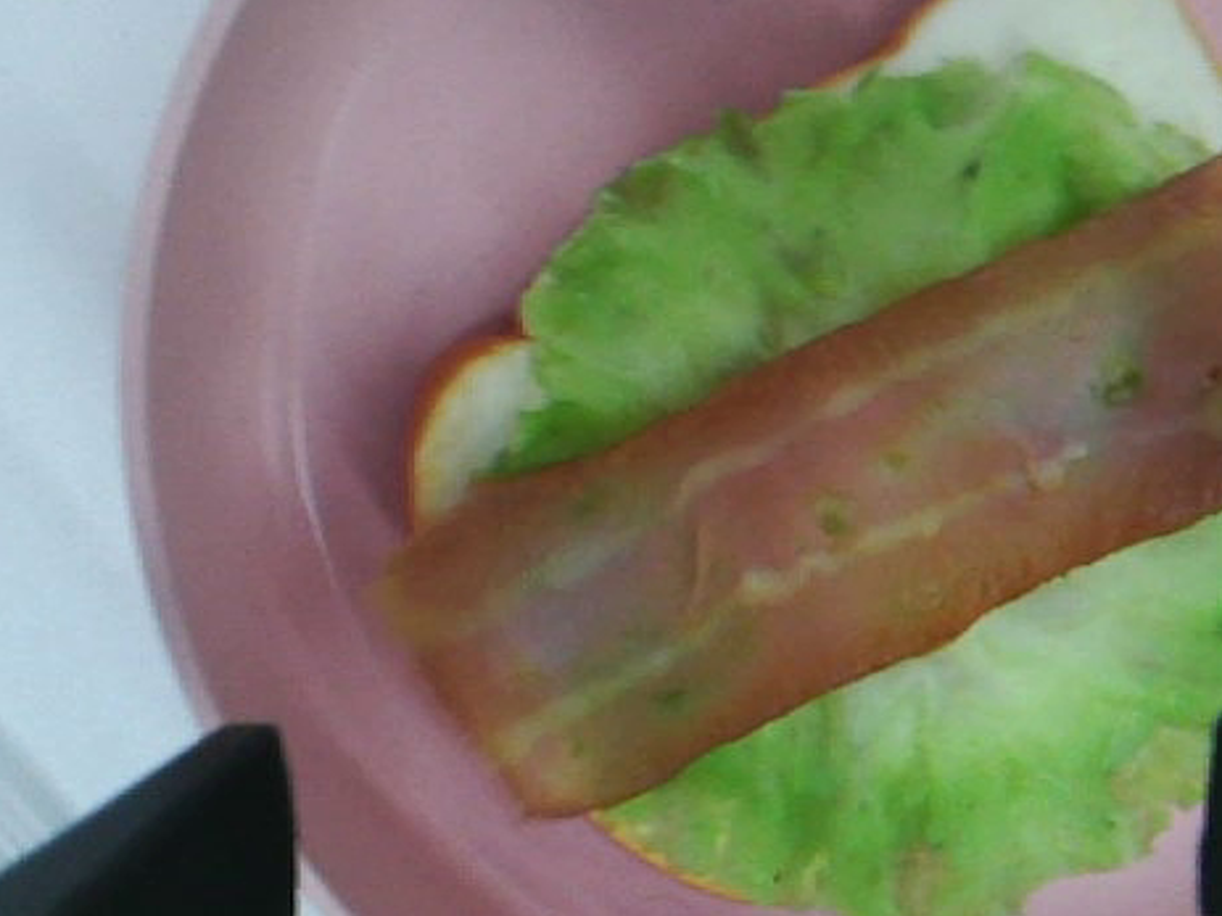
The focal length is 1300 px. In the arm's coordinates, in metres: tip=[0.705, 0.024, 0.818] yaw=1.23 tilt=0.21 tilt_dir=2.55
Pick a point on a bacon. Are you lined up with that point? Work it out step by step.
Bacon: at (613, 611)
Spot straight below the gripper: (720, 660)
Offset right in the image: about -0.014 m
Offset up in the image: about 0.006 m
Image right, in the arm's axes = (cos(yaw), sin(yaw)) = (cos(1.23), sin(1.23)) = (0.334, 0.942)
Image up, in the arm's axes = (-sin(yaw), cos(yaw)) = (-0.942, 0.334)
Move = offset right * image right + offset up * image up = -0.014 * (0.334, 0.942) + 0.006 * (-0.942, 0.334) = (-0.010, -0.011) m
New position = tip + move = (0.705, 0.024) + (-0.010, -0.011) = (0.695, 0.013) m
Length of the move = sqrt((-0.010)^2 + (-0.011)^2) = 0.015 m
Lined up (within 0.02 m)? 0.015 < 0.02, so yes
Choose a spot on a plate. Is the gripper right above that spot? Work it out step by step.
Plate: at (426, 69)
Spot straight below the gripper: (720, 660)
Offset right in the image: about -0.041 m
Offset up in the image: about 0.074 m
Image right, in the arm's axes = (cos(yaw), sin(yaw)) = (cos(1.23), sin(1.23)) = (0.334, 0.942)
Image up, in the arm's axes = (-sin(yaw), cos(yaw)) = (-0.942, 0.334)
Move = offset right * image right + offset up * image up = -0.041 * (0.334, 0.942) + 0.074 * (-0.942, 0.334) = (-0.083, -0.014) m
New position = tip + move = (0.705, 0.024) + (-0.083, -0.014) = (0.622, 0.010) m
Length of the move = sqrt((-0.083)^2 + (-0.014)^2) = 0.084 m
Lined up (within 0.02 m)? 0.084 >= 0.02, so no
